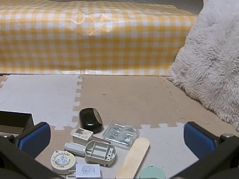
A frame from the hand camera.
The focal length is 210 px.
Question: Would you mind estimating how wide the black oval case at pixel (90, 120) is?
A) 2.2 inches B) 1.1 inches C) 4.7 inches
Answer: A)

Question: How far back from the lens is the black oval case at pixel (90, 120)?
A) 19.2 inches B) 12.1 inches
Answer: A)

